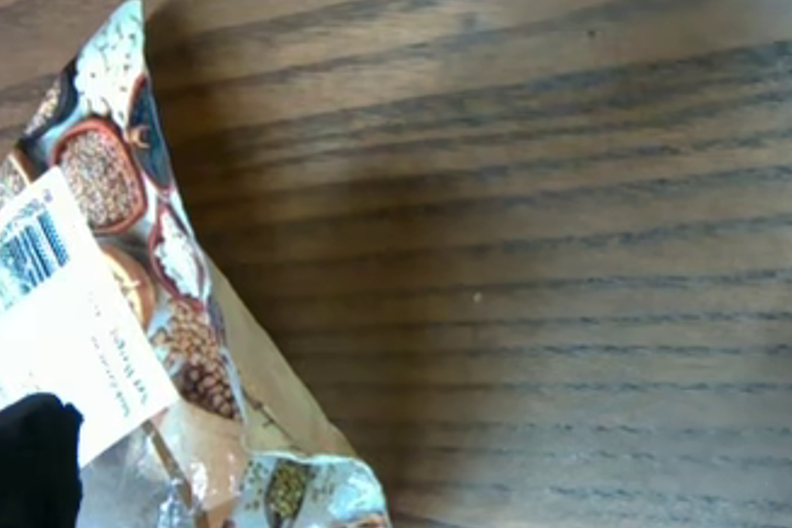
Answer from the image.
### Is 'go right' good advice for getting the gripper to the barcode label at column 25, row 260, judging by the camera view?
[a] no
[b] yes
[a]

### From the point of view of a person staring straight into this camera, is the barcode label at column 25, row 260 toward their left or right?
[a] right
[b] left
[a]

